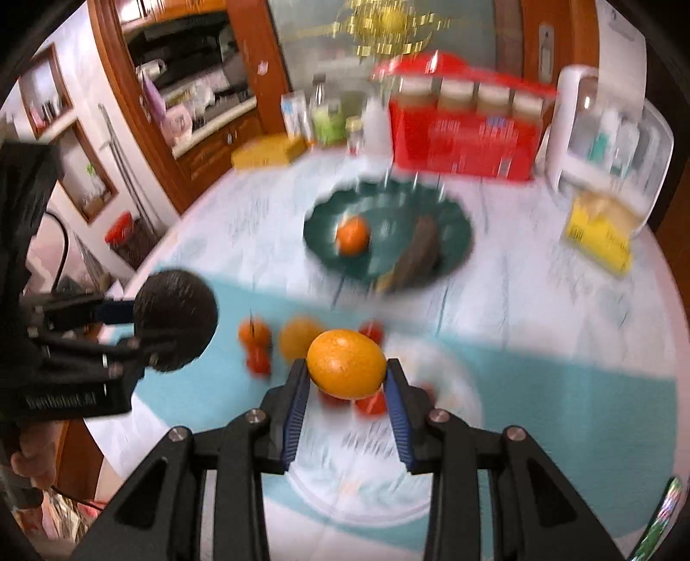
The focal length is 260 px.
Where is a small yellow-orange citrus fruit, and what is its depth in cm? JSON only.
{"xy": [346, 364], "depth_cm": 10.3}
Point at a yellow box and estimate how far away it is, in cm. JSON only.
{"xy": [268, 151], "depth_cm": 55.0}
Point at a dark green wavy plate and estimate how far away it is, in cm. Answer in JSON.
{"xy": [457, 233], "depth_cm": 33.2}
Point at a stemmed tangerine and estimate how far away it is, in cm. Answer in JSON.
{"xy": [253, 333], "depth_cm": 27.4}
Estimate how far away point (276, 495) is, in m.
0.201
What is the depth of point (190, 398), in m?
0.272
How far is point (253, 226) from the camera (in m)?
0.445
